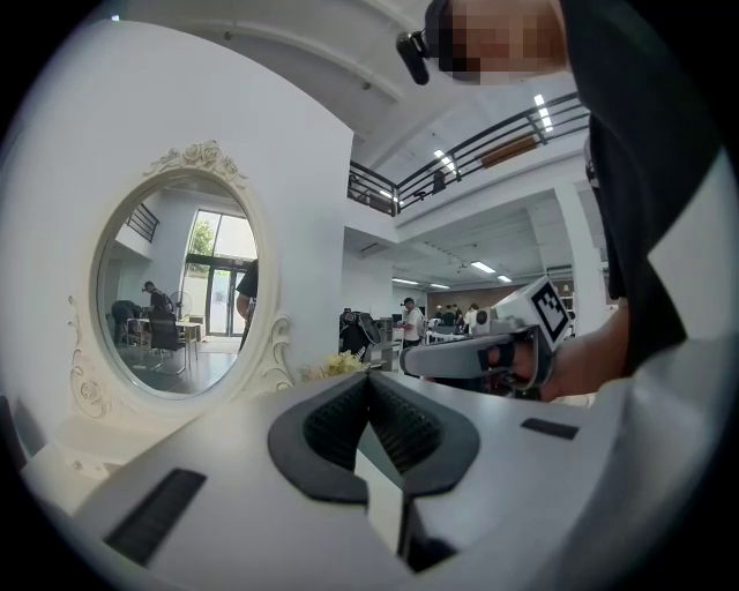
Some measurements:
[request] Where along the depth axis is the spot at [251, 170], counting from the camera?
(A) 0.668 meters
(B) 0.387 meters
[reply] (B)
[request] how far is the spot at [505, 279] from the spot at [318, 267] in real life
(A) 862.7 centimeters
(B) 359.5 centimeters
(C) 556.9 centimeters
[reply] (C)
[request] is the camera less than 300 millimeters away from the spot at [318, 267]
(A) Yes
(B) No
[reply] (B)
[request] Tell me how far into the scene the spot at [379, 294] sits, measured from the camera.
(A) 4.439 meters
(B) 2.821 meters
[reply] (A)
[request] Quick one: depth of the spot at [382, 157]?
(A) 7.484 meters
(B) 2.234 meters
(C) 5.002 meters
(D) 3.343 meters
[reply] (D)
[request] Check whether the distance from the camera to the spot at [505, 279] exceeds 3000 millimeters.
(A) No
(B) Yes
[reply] (B)
